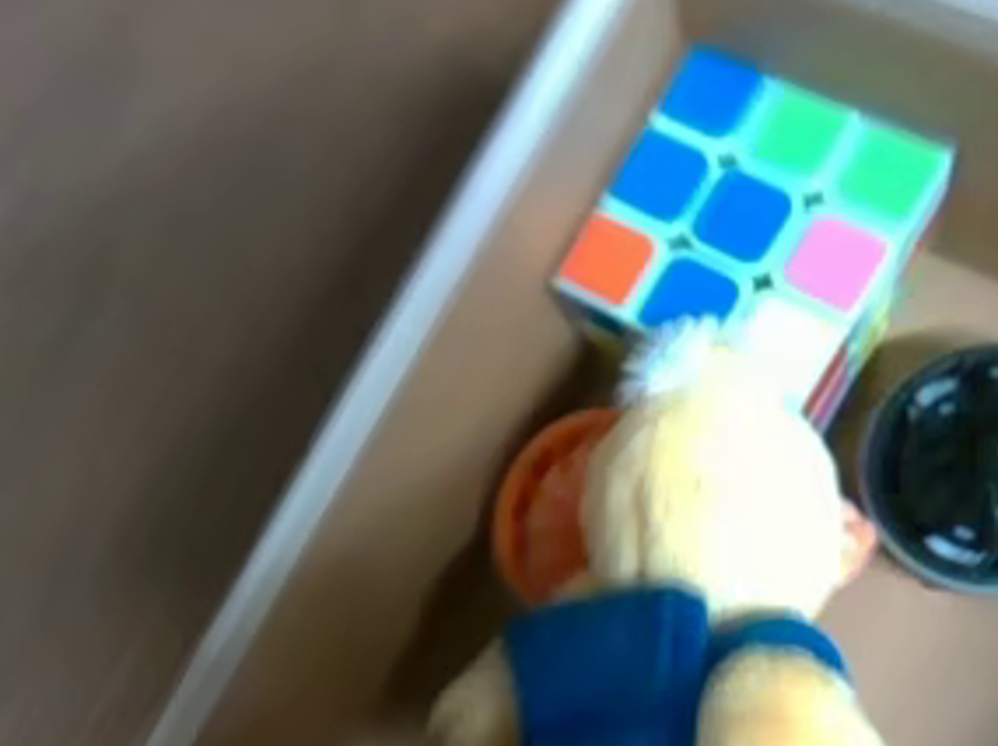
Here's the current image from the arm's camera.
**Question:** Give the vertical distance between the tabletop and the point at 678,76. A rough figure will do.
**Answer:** ~0.07 metres

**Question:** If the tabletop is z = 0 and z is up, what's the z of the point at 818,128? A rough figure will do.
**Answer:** ~0.07 metres

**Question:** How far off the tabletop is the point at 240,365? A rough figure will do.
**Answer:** ~0.00 metres

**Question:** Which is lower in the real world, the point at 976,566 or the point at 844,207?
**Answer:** the point at 976,566

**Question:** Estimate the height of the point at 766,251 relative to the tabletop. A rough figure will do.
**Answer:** ~0.07 metres

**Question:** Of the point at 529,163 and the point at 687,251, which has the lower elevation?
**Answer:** the point at 687,251

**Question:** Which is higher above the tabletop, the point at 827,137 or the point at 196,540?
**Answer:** the point at 827,137

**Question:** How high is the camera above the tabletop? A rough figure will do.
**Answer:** ~0.28 metres

